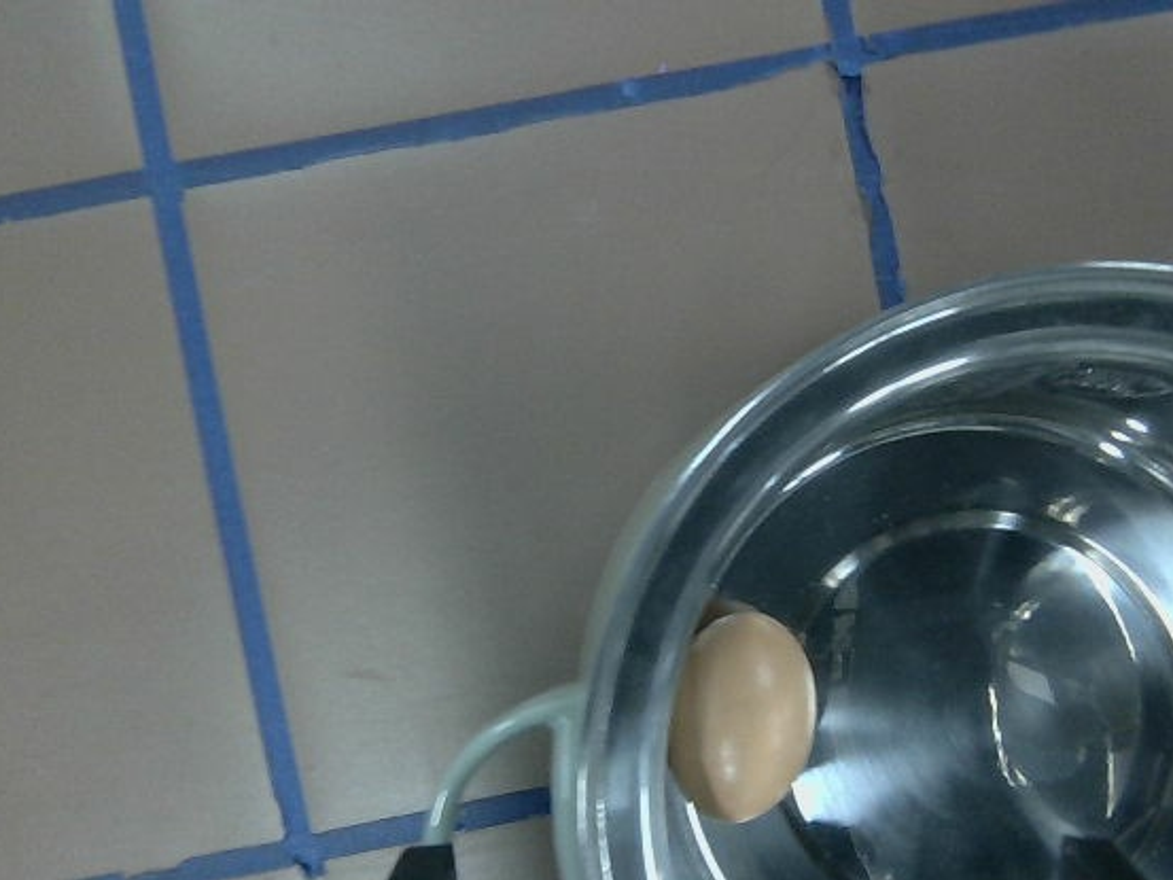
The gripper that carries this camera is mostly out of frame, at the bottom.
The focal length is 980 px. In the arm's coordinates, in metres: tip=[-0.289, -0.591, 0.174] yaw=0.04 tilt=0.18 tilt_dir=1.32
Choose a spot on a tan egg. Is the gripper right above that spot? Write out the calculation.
Tan egg: pixel (741, 736)
Going straight down, the gripper lands at: (702, 747)
Gap right in the image ≈ 0.011 m
Gap up in the image ≈ 0.003 m
Image right, in the arm's axes = (cos(yaw), sin(yaw)) = (cos(0.04), sin(0.04)) = (0.999, 0.040)
Image up, in the arm's axes = (-sin(yaw), cos(yaw)) = (-0.040, 0.999)
Move = gap right * image right + gap up * image up = 0.011 * (0.999, 0.040) + 0.003 * (-0.040, 0.999) = (0.011, 0.003) m
Target = tip + move = (-0.289, -0.591) + (0.011, 0.003) = (-0.278, -0.588) m
Distance to move = sqrt(0.011^2 + 0.003^2) = 0.011 m
Lined up (within 0.02 m)? 0.011 < 0.02, so yes
